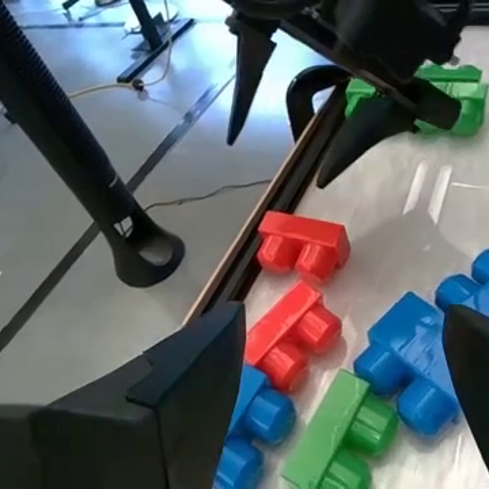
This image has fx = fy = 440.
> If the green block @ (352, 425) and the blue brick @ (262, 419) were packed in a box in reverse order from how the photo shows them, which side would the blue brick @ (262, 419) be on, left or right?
right
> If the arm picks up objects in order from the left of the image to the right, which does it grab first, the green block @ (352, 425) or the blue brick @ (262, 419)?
the blue brick
